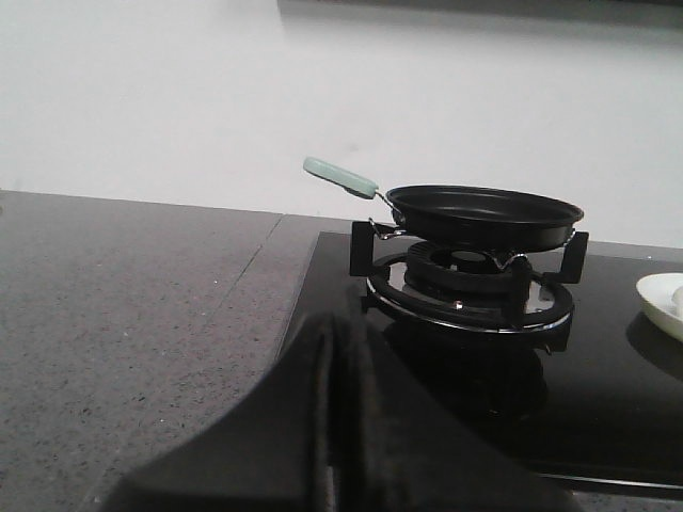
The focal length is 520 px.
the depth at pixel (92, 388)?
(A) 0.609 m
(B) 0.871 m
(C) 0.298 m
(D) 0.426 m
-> C
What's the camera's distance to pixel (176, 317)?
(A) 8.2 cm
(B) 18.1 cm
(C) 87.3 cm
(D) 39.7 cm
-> D
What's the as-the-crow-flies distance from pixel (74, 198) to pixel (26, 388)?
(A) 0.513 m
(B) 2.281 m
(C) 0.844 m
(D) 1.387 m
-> A
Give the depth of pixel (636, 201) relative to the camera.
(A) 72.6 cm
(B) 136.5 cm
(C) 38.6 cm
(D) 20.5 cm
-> A
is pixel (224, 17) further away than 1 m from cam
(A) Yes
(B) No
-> B
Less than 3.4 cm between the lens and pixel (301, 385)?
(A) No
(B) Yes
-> A
